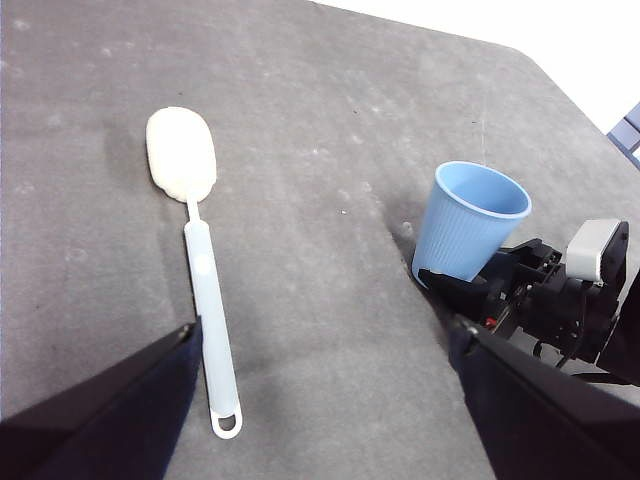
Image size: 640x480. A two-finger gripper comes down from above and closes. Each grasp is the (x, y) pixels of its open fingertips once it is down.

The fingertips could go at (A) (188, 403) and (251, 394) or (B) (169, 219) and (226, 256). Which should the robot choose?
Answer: B

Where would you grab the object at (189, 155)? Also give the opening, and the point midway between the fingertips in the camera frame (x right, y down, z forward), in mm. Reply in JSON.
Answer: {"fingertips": [[167, 208], [218, 210]], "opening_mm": 42, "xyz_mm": [-113, -26, 383]}

